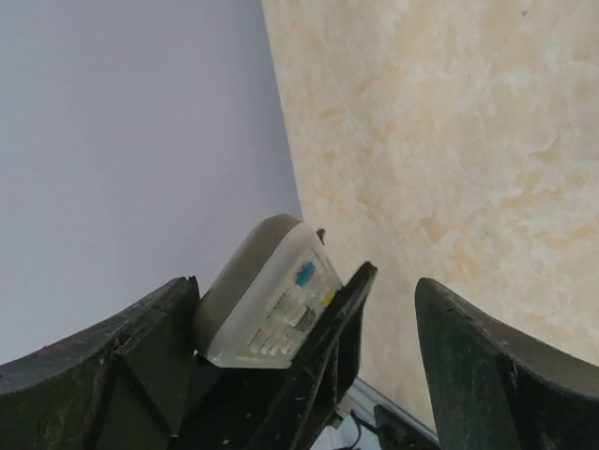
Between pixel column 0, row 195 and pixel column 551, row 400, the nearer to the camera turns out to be pixel column 551, row 400.
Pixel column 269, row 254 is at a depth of 15 cm.
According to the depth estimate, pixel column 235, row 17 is 74 cm from the camera.
